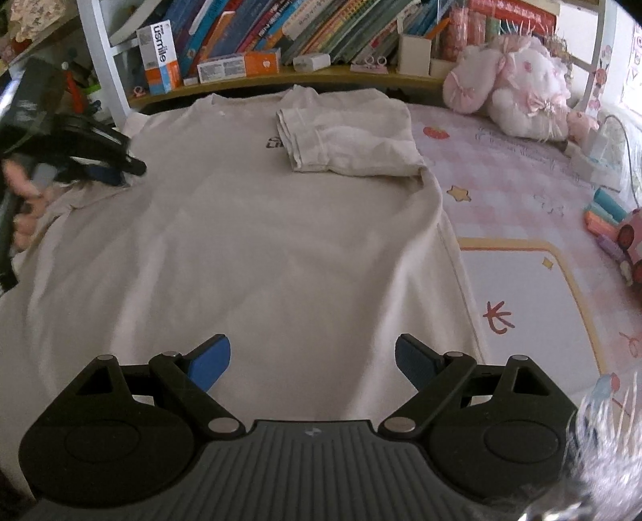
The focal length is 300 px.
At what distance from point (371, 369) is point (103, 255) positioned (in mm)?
256

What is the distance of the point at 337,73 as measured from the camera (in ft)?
1.409

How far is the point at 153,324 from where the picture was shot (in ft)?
0.636

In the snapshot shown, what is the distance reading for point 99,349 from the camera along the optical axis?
0.590 feet

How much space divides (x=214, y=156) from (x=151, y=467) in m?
0.347

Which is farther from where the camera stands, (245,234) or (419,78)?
(419,78)

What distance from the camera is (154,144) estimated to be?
1.247ft

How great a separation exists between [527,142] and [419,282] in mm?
374

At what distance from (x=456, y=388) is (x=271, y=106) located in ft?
1.490

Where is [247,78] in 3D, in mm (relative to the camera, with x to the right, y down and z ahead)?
(-109, -328, 439)

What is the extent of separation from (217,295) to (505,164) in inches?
14.32

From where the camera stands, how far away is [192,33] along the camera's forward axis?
41.0 cm

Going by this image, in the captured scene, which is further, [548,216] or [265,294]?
[548,216]

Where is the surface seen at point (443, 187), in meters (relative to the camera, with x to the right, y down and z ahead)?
(0.136, -0.082, 0.276)

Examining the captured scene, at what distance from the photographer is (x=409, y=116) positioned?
0.364 meters

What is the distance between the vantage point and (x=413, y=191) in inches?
10.18

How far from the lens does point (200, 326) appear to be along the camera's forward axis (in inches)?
7.55

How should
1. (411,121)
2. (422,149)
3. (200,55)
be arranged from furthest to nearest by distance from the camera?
1. (200,55)
2. (411,121)
3. (422,149)

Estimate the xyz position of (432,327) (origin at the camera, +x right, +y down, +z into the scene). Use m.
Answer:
(0.078, 0.038, 0.178)

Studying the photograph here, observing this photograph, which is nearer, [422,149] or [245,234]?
[245,234]

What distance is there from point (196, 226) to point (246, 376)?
147mm

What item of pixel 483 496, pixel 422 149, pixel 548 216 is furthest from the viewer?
pixel 422 149

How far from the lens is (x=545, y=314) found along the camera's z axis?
179 mm
